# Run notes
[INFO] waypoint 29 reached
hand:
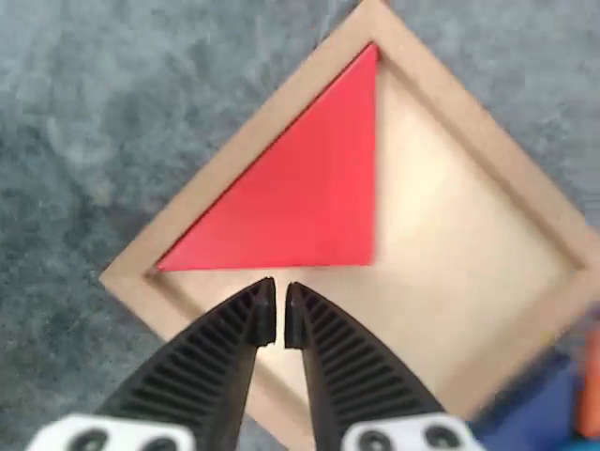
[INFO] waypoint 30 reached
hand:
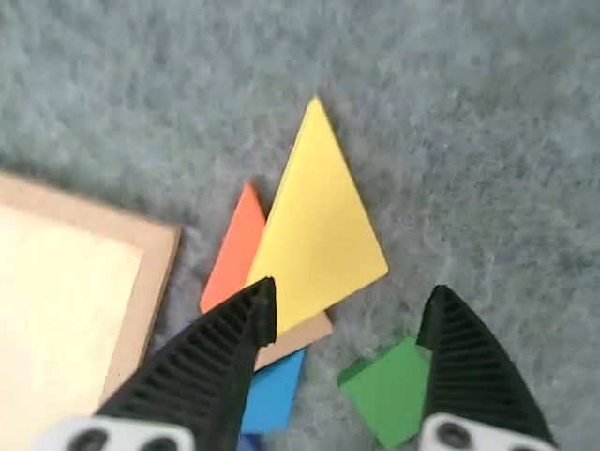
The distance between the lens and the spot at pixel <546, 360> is 0.175 m.
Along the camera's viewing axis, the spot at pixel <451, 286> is 0.169 m out.
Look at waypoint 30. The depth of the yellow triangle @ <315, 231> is 0.148 m.
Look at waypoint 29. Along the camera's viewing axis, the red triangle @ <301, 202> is 0.137 m out.
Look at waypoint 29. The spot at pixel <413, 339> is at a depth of 0.147 m.
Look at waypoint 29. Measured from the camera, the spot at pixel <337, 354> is 0.097 m away.
